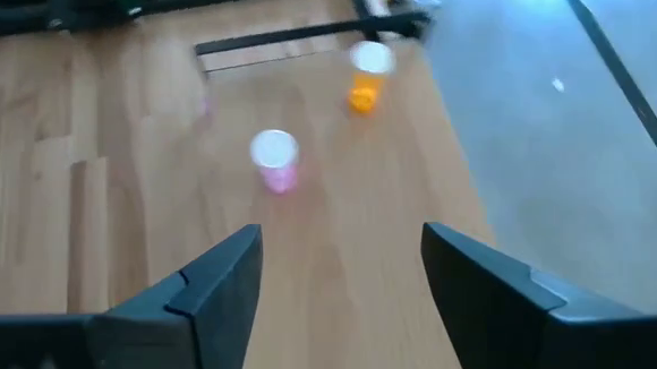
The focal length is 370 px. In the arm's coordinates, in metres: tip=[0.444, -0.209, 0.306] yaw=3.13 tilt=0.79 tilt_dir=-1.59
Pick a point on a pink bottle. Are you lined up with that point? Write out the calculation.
Pink bottle: at (273, 156)
Going straight down, the gripper lands at: (325, 297)
Error right in the picture ≈ -0.034 m
Error up in the picture ≈ 0.080 m
Picture right, in the arm's axes = (cos(yaw), sin(yaw)) = (cos(3.13), sin(3.13)) = (-1.000, 0.012)
Picture up, in the arm's axes = (-sin(yaw), cos(yaw)) = (-0.012, -1.000)
Move = error right × picture right + error up × picture up = -0.034 × (-1.000, 0.012) + 0.080 × (-0.012, -1.000) = (0.033, -0.080) m
Target = tip + move = (0.444, -0.209) + (0.033, -0.080) = (0.477, -0.289) m
Length of the move = √(0.033² + (-0.080)²) = 0.087 m
Lined up (within 0.02 m)? 0.087 ≥ 0.02, so no
